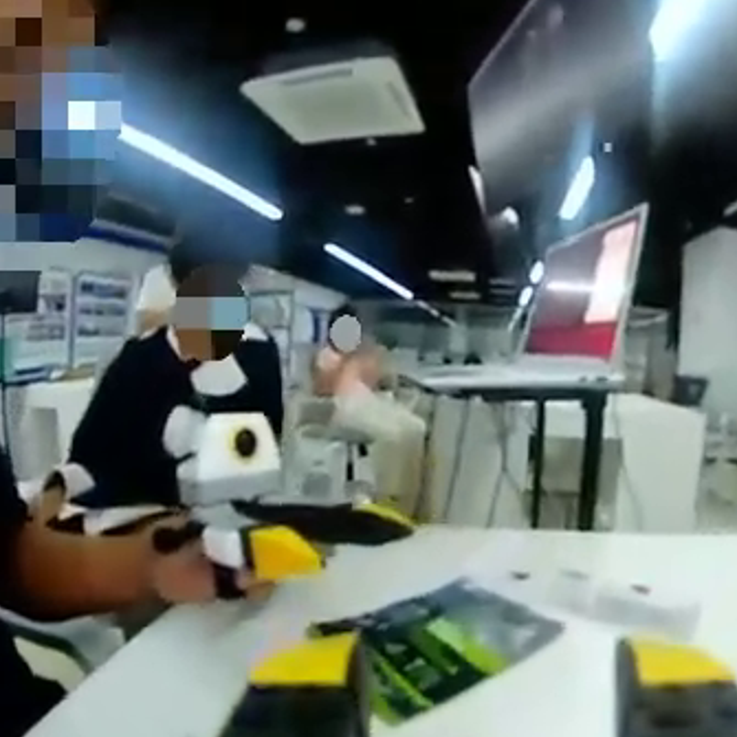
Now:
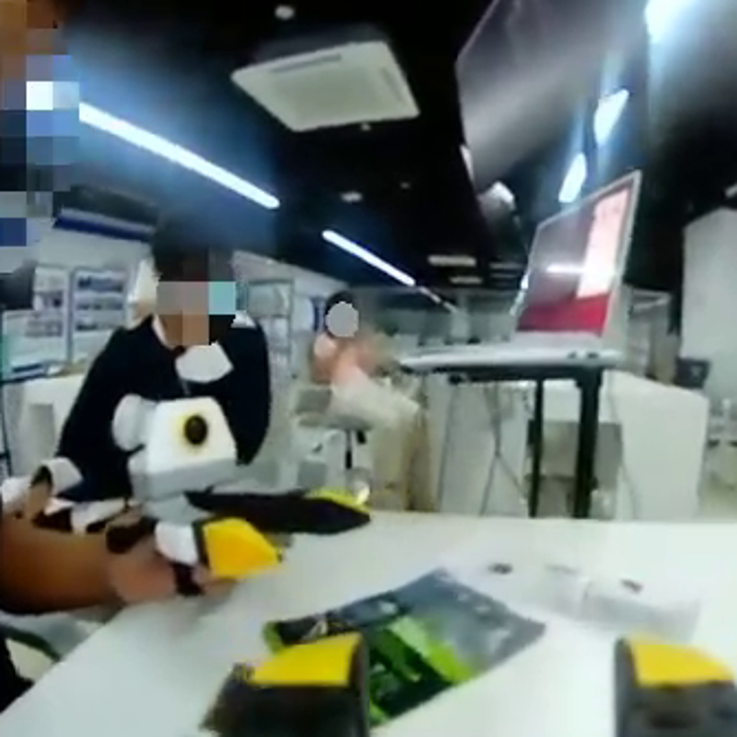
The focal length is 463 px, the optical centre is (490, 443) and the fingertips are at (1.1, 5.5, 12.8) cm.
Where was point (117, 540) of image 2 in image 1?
[164, 542]
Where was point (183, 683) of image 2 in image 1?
[216, 684]
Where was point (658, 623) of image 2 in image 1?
[664, 623]
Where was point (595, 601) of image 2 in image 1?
[608, 603]
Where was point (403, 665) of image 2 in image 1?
[441, 659]
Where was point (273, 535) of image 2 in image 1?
[318, 544]
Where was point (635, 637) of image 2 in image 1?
[639, 638]
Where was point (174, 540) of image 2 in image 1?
[221, 544]
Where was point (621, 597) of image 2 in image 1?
[632, 599]
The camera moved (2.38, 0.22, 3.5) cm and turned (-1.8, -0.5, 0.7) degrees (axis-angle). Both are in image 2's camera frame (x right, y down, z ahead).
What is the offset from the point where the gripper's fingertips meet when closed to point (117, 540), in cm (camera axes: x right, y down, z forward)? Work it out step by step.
Match in image 1: (164, 542)
Lens distortion: too large to triangulate
Estimated depth ≈ 22.1 cm
Right of the camera ≈ -24.1 cm
Down from the camera ≈ 6.3 cm
From the fingertips = (right, down, depth) - fingertips = (-24.1, 6.3, 22.1) - (1.1, 5.5, 12.8) = (-25.2, 0.8, 9.3) cm
Between the fingers? no
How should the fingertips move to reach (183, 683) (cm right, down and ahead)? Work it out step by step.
Match in image 1: (216, 684)
Lens distortion: too large to triangulate
Estimated depth ≈ 20.2 cm
Right of the camera ≈ -18.3 cm
Down from the camera ≈ 14.3 cm
From the fingertips = (right, down, depth) - fingertips = (-18.3, 14.3, 20.2) - (1.1, 5.5, 12.8) = (-19.4, 8.8, 7.4) cm
Between the fingers? no
